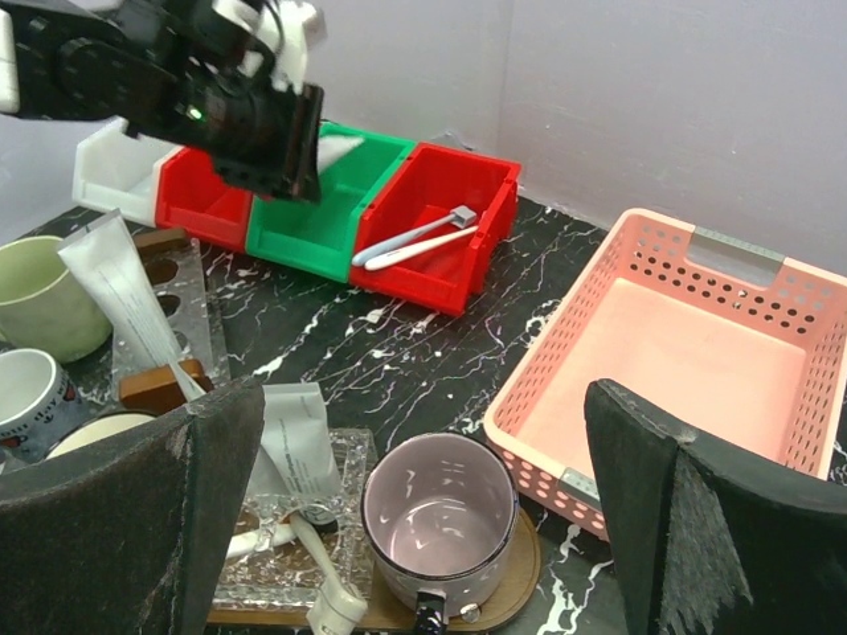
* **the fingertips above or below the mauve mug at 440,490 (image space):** above
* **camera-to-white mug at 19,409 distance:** 42.7 centimeters
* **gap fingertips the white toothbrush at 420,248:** 43.3 centimeters
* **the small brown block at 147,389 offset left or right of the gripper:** 21.4 centimeters to the left
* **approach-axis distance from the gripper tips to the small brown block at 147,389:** 15.3 centimeters
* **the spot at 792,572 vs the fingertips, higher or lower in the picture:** lower
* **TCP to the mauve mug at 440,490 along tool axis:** 7.9 centimeters
